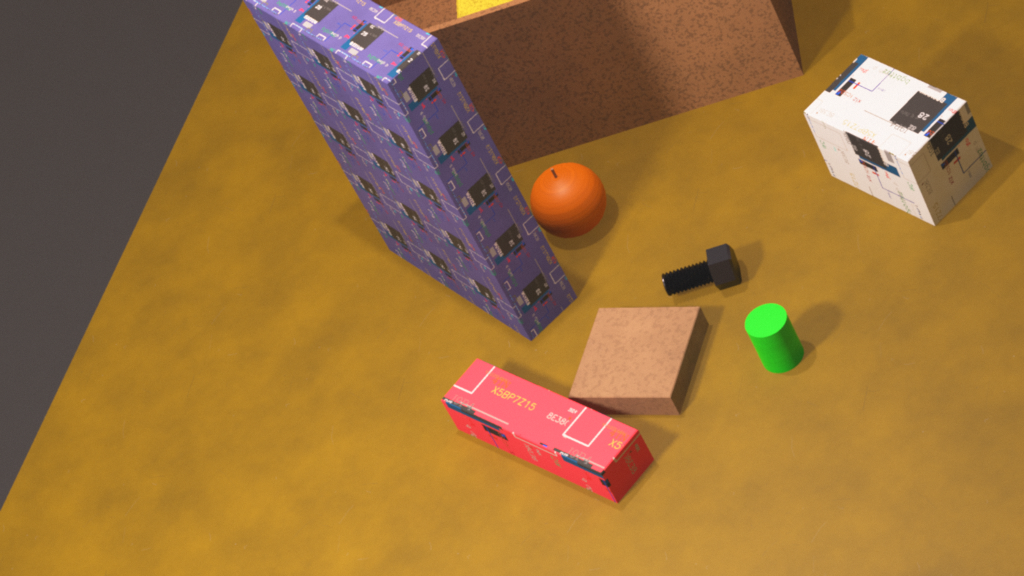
Please report the distance between the lens and the bolt at (706, 272).
a. 2.91 m b. 1.49 m
-> a
Need depth of the box at (898, 139) from the camera.
a. 1.30 m b. 2.84 m
-> b
What's the distance from my viewpoint to point (825, 112)?
a. 1.41 m b. 2.89 m c. 0.33 m d. 0.68 m
-> b
Can you tell how far point (662, 468) is from the camera?
a. 1.61 m b. 2.81 m
-> b
Point (392, 346) — depth?
a. 6.02 m b. 12.04 m c. 3.01 m d. 1.51 m
-> c
Could you estimate how far point (1022, 365) is from the camera?
a. 2.75 m b. 1.44 m
-> a
what is distance of point (652, 9) to the camera
a. 5.33 m b. 2.99 m
-> b
What is the depth value of point (260, 24)?
a. 2.90 m b. 1.81 m
-> a
